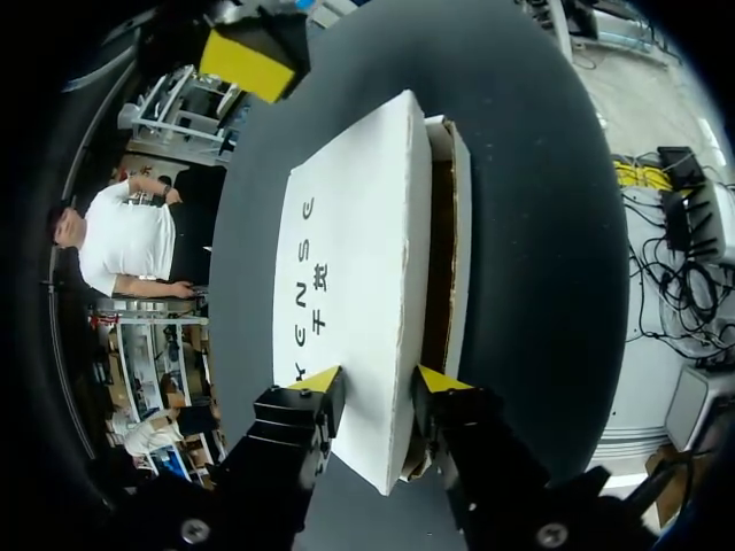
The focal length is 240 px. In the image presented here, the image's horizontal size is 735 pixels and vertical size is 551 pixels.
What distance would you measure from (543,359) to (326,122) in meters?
0.313

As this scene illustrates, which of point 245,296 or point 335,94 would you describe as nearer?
point 335,94

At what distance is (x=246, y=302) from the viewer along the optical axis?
1.107 ft

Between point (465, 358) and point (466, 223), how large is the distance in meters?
0.078

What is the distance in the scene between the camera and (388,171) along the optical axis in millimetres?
100

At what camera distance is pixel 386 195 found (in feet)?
0.330

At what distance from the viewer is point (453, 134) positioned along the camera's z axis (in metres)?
0.107

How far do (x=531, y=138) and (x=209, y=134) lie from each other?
3.055 metres

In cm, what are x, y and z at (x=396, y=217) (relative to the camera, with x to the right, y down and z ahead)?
(0.8, -2.7, 9.6)

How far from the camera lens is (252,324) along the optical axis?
319mm

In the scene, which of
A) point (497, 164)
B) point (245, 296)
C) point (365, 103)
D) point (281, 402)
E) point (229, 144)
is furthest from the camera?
point (229, 144)

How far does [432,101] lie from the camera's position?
15.4 cm

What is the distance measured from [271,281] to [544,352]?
0.944ft

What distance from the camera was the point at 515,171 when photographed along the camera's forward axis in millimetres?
118

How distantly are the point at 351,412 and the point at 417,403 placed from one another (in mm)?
38

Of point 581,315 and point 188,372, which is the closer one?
point 581,315

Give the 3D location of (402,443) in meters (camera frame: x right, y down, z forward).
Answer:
(0.012, 0.080, 0.102)

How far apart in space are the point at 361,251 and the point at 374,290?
0.020m

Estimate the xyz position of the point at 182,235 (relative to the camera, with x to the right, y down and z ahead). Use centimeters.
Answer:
(-94.7, -23.3, 86.5)

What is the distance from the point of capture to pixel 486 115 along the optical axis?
0.418ft

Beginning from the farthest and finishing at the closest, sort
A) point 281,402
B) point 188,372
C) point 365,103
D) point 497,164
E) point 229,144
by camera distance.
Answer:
point 188,372, point 229,144, point 365,103, point 497,164, point 281,402

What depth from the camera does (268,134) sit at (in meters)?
0.359

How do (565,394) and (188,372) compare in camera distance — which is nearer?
(565,394)
